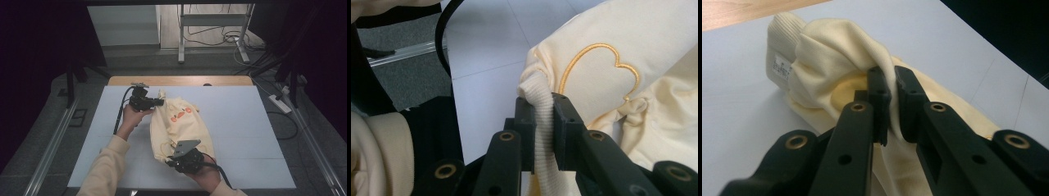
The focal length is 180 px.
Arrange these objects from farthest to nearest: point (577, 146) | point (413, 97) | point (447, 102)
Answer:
point (413, 97), point (447, 102), point (577, 146)

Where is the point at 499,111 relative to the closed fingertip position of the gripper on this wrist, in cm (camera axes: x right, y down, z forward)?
(-3.6, 0.9, 8.3)

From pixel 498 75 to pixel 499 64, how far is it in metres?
0.017

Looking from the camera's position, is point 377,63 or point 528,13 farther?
point 377,63

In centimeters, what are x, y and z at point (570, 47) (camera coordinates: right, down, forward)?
(4.4, -4.7, 16.7)

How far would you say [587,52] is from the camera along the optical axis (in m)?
0.168

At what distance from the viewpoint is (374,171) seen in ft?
0.642

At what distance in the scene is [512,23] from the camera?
0.874 ft

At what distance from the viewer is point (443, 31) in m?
0.254

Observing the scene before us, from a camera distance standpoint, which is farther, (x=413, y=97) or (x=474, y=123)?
(x=413, y=97)

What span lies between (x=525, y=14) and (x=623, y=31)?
153mm

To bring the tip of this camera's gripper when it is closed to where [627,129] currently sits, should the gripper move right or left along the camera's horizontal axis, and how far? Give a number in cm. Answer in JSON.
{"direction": "right", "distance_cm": 9.8}

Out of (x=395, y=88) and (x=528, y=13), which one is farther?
(x=395, y=88)

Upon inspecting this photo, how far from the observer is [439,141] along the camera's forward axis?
247mm

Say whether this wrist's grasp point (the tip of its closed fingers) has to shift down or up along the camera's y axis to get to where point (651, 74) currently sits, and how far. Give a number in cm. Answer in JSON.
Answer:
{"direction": "up", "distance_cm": 2.8}

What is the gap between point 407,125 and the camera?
26.1 cm

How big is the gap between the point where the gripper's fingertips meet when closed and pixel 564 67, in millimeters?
65

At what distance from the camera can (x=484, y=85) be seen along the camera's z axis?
0.212 meters

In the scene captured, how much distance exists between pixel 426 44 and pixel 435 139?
1.099m

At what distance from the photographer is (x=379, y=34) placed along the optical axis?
119.1cm

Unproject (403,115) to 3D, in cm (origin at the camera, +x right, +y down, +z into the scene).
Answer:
(-19.4, 2.9, 28.3)

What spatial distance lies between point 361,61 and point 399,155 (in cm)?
15.8

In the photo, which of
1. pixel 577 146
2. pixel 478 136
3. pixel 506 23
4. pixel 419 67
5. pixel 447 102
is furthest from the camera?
pixel 419 67

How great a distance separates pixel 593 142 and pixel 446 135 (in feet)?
0.768

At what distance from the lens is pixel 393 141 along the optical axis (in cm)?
24.1

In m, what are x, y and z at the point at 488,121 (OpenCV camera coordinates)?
(-0.038, 0.026, 0.189)

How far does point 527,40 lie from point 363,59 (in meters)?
0.251
